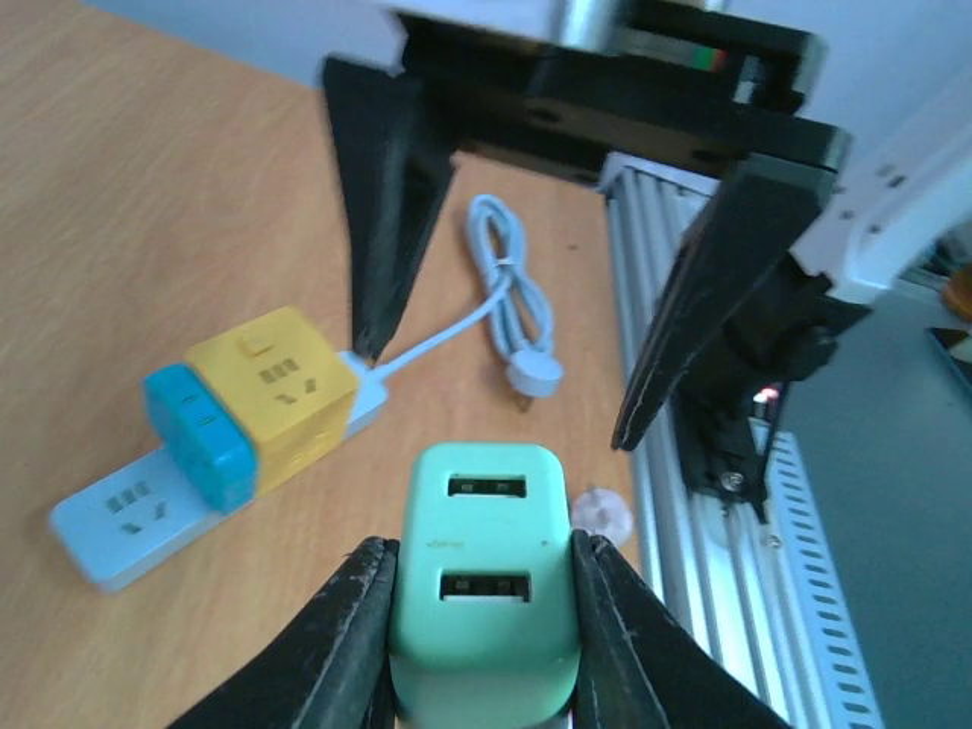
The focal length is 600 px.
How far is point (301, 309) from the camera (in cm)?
41.0
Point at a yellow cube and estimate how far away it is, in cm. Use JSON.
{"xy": [275, 372], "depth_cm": 27.4}
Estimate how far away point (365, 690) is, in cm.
6.8
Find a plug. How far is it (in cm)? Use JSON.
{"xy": [483, 641], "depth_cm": 7.6}
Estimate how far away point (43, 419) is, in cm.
30.8
